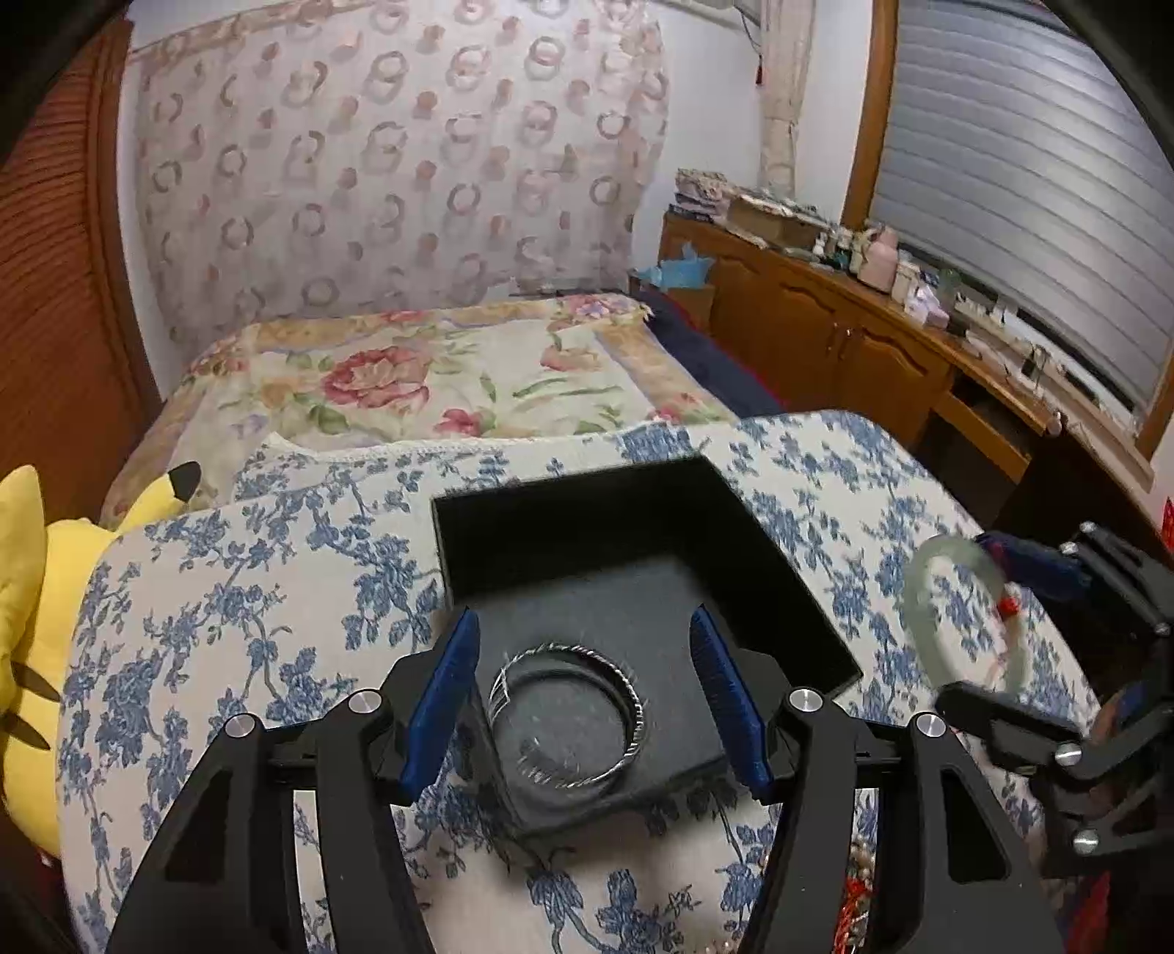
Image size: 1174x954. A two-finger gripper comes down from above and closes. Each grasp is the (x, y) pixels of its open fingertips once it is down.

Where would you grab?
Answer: [[597, 772], [612, 851]]

